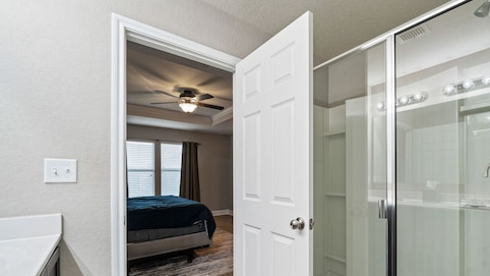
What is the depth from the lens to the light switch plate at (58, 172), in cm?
123.8
